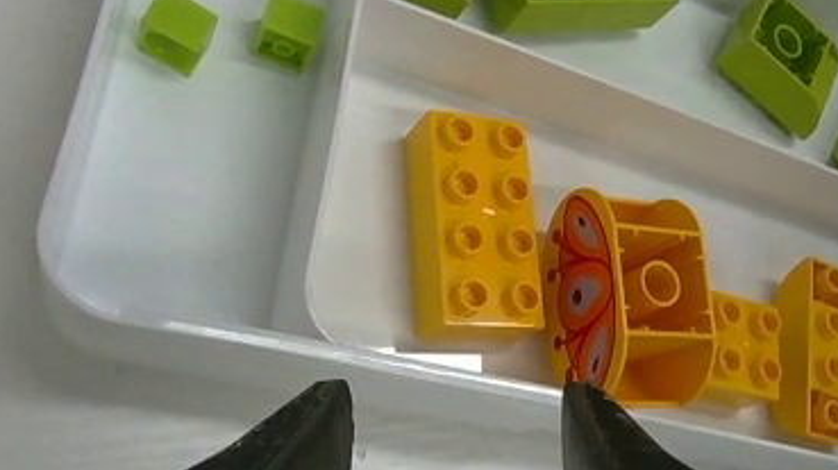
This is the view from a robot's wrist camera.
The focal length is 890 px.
Input: which way does the studded yellow-orange brick at (468, 178) move in the image to get to the glossy lime green brick at (777, 53), up or down?
Output: up
Input: Is a finger opening of 10 cm too small for the glossy lime green brick at (777, 53)? (Y/N)
Output: N
Input: Can you confirm whether the studded yellow-orange brick at (468, 178) is narrower than 2 cm? (Y/N)
Output: N
Input: Considering only the image's vertical axis, to reach the glossy lime green brick at (777, 53), which way does the smooth white tray at (221, 205) need to move?
Output: up
Input: Someone wants to drag the glossy lime green brick at (777, 53) to the smooth white tray at (221, 205). Do they drag it right or left in the picture?
Output: left
